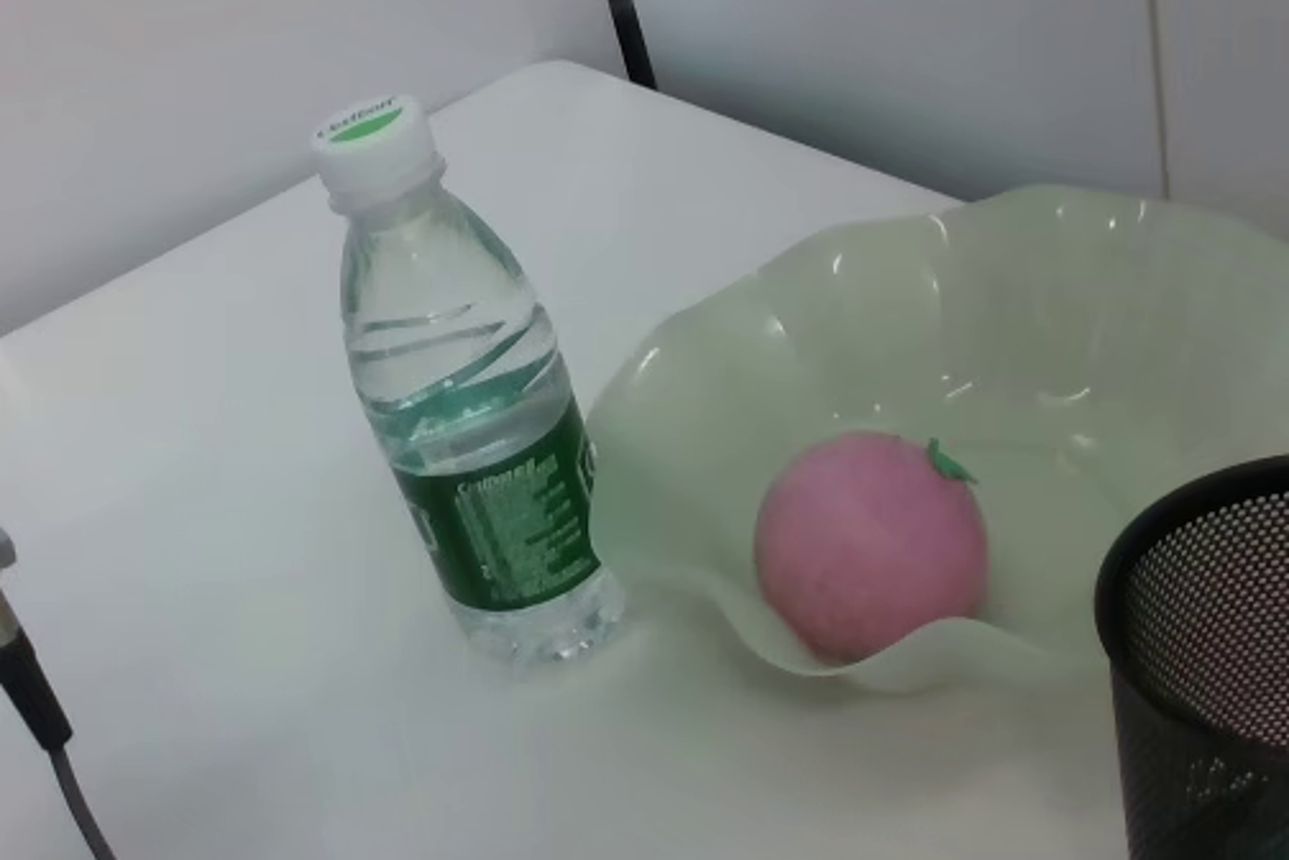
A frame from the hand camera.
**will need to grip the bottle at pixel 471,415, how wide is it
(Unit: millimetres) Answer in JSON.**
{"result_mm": 58}

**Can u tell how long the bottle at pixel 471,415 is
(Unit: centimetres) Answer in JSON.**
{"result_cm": 17.9}

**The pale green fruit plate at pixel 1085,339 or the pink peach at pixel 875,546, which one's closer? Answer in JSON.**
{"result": "pink peach"}

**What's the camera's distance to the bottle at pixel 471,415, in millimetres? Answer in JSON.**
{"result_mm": 432}

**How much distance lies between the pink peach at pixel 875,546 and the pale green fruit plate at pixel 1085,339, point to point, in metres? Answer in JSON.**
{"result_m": 0.139}

